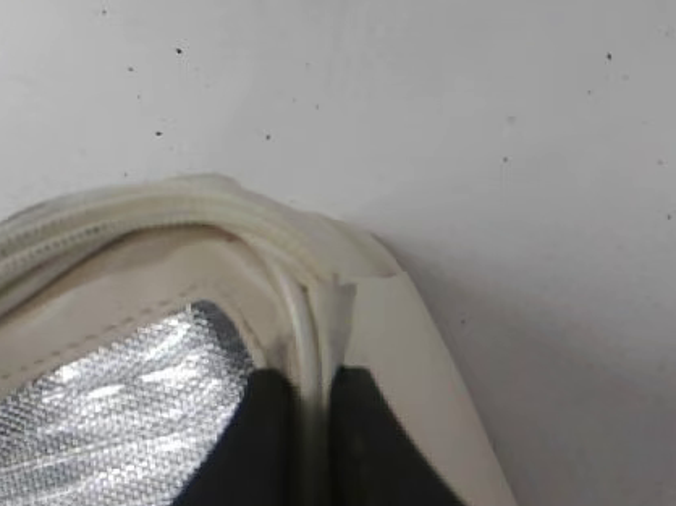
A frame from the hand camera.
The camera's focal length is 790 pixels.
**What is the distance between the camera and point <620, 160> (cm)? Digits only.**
21.4

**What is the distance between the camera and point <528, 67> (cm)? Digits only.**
22.0

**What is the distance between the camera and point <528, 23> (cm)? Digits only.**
22.0

